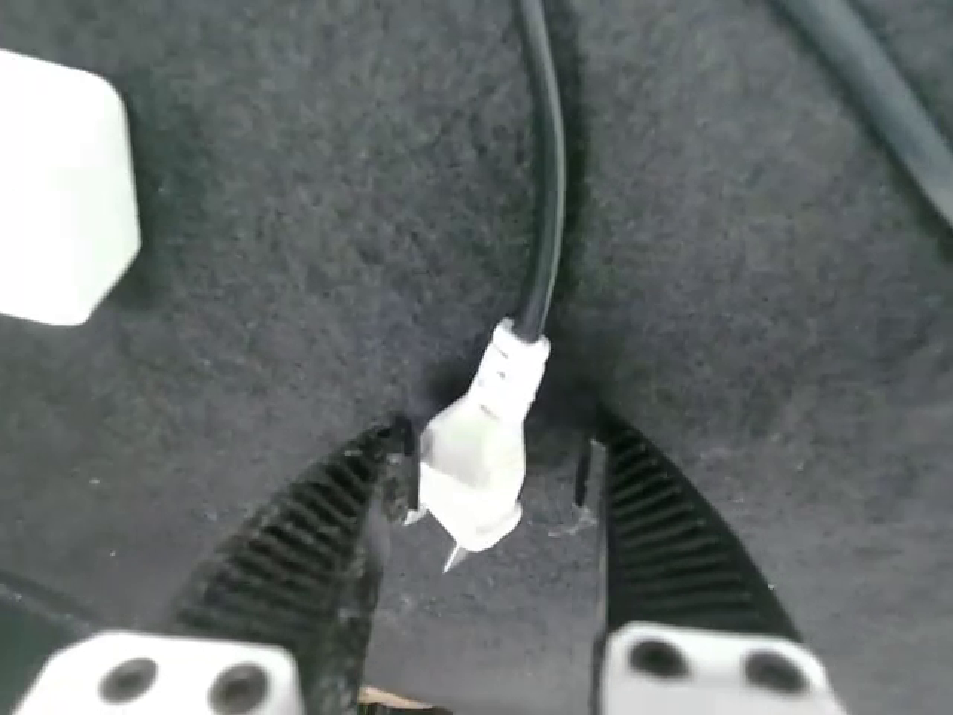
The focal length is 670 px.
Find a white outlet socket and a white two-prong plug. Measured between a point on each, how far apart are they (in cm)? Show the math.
White outlet socket: at (60, 185), depth ≈ 8.7 cm
White two-prong plug: at (477, 455), depth ≈ 11.9 cm
Offset across the image ≈ 6.7 cm
Depth offset = 11.9 - 8.7 = 3.2 cm
Distance = sqrt(offset across the image^2 + depth offset^2) = sqrt(6.7^2 + 3.2^2) = 7.4 cm
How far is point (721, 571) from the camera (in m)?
0.091
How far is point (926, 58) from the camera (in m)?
0.078
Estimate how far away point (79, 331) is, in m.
0.123
